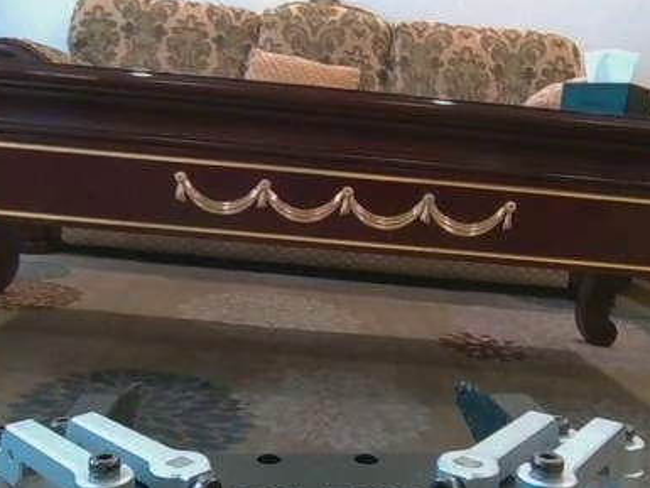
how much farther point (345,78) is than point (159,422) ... 1.60 metres.
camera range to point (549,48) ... 2.72 metres.
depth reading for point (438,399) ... 1.23 metres.
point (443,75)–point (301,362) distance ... 1.68 metres.
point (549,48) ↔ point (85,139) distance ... 2.32 metres.
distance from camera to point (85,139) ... 0.84 metres.
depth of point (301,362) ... 1.35 metres.
